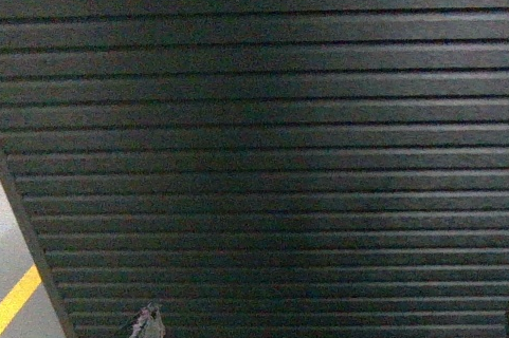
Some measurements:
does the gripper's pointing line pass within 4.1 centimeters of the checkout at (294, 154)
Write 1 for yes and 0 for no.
0

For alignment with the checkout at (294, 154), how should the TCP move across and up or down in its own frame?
left by 0.5 centimeters, down by 7.7 centimeters

